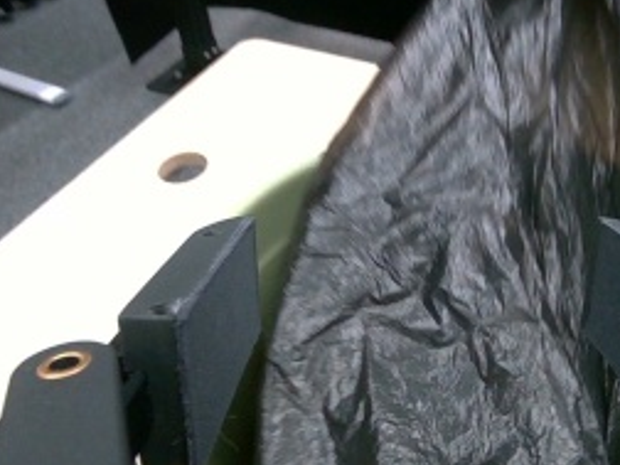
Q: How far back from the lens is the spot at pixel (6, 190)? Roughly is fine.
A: Somewhere near 1.6 m.
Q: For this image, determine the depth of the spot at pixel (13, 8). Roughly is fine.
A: I'd estimate 2.3 m.
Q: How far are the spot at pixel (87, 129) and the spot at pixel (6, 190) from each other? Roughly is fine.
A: My estimate is 0.3 m.
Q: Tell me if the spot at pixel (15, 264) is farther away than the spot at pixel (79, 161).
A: no
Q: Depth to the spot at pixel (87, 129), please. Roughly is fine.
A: Its depth is about 1.7 m.
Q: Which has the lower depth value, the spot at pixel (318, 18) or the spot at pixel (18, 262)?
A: That would be the spot at pixel (18, 262).
